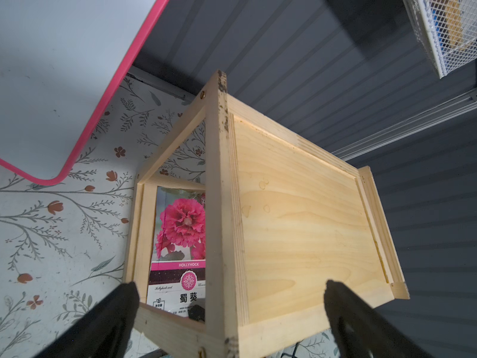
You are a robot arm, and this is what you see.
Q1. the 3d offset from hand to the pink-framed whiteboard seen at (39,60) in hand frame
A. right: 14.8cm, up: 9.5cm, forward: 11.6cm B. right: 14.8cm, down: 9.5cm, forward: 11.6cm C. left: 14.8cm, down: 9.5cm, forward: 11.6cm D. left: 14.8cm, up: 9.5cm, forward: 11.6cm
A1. D

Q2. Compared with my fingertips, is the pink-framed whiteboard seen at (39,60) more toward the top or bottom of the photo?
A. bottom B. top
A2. B

